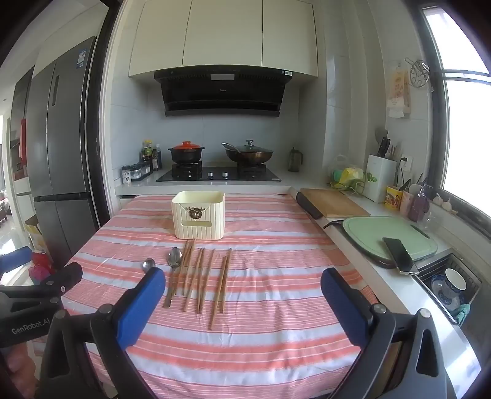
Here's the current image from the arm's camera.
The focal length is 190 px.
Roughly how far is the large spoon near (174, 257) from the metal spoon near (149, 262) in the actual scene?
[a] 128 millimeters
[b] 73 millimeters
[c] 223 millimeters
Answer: [b]
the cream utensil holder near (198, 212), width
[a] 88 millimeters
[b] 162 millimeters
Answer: [b]
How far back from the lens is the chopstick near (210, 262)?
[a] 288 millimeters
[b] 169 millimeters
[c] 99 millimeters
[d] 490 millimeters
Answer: [d]
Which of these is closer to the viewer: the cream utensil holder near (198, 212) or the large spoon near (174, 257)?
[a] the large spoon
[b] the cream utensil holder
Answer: [a]
